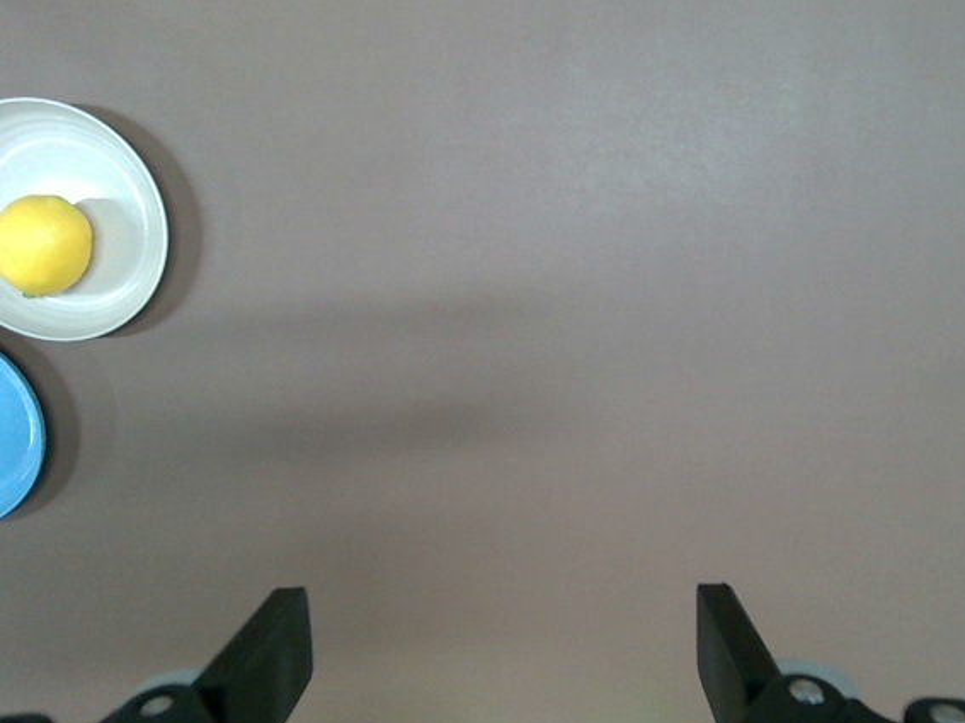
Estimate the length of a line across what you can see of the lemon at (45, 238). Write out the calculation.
True span ≈ 7.8 cm
Edges: (45, 196), (45, 295)
Span in pixels = 295 - 196 = 99 px
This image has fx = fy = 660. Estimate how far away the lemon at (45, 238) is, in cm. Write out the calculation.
Depth = focal length * true span / span in pixels = 660 * 7.8 / 99 = 52.0 cm
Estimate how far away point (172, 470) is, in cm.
59.8
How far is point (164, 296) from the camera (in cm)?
57.1
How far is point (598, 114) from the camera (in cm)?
54.5
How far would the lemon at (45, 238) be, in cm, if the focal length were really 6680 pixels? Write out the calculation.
Depth = focal length * true span / span in pixels = 6680 * 7.8 / 99 = 526.3 cm
